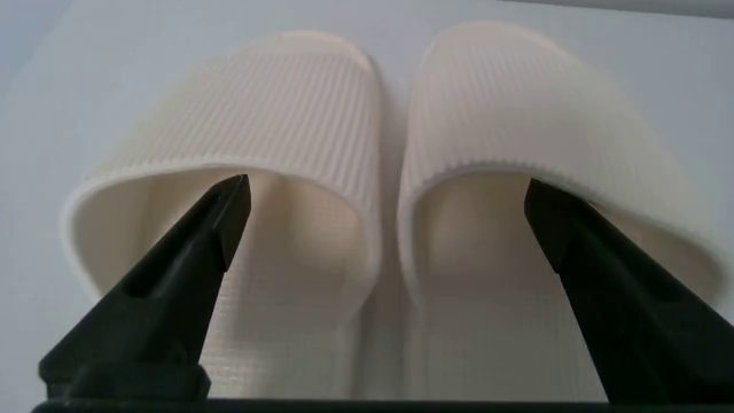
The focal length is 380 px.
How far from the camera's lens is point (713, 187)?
20.5 cm

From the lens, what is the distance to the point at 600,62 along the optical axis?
21.3cm

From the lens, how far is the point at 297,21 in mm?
215

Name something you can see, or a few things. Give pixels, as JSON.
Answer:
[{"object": "cream slippers", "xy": [264, 102]}]

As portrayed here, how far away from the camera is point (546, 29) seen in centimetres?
20.1
